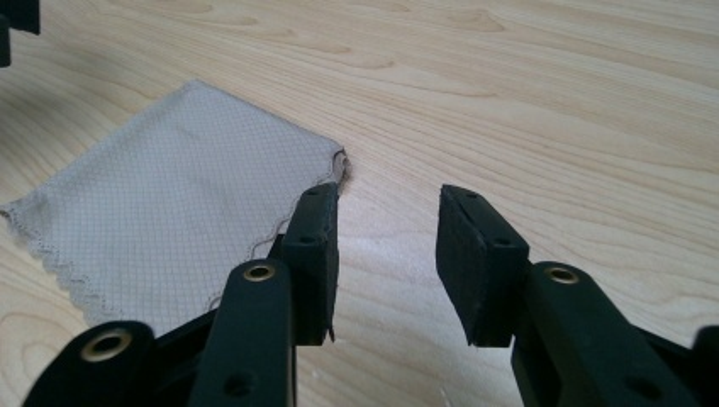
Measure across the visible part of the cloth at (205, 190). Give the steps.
Actual size ≈ 13.4 cm
Opposite edges: (61, 286), (301, 127)
Size in the image = √((301 - 61)² + (286 - 127)²) = 288 px
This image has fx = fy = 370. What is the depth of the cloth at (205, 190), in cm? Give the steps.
Depth = focal length × actual size / size in the image = 370 × 13.4 / 288 = 17.2 cm
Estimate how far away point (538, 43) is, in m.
0.224
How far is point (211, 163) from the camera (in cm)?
19.6
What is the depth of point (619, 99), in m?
0.191
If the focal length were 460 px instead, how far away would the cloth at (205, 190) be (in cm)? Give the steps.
Depth = focal length × actual size / size in the image = 460 × 13.4 / 288 = 21.4 cm
